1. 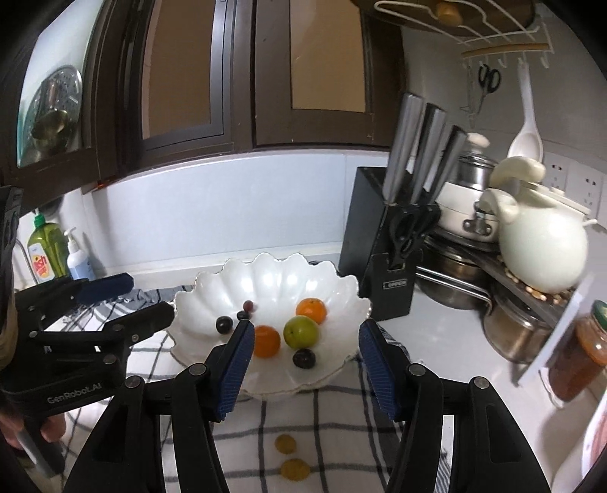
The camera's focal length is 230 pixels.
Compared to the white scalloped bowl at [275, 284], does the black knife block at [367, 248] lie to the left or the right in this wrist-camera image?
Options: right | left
right
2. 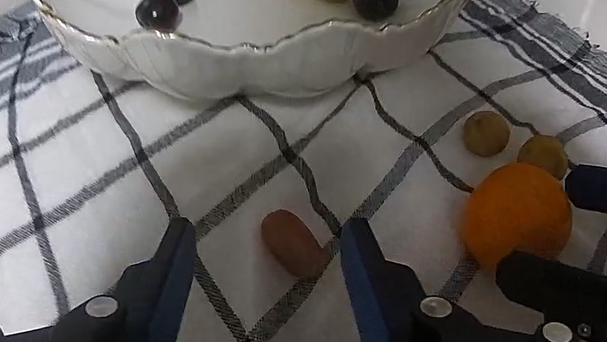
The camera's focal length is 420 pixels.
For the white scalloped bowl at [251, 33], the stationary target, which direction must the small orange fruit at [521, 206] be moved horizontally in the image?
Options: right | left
left
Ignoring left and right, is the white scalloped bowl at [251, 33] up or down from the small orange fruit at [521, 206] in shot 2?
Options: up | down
up
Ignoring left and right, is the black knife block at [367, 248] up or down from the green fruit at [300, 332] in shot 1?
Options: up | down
up
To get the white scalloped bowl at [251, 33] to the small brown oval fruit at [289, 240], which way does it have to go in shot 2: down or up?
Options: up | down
down
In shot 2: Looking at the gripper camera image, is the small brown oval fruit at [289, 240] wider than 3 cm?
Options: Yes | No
No
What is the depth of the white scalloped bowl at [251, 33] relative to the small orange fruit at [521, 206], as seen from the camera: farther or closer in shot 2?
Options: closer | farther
farther
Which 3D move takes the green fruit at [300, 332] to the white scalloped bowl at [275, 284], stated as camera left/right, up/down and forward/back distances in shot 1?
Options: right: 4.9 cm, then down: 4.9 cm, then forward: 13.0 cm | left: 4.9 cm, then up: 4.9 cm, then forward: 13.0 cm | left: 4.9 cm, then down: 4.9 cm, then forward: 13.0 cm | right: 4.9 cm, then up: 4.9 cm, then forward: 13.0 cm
left: 4.9 cm, then up: 4.9 cm, then forward: 13.0 cm
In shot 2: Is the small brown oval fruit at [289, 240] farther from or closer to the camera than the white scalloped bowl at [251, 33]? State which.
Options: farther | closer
closer
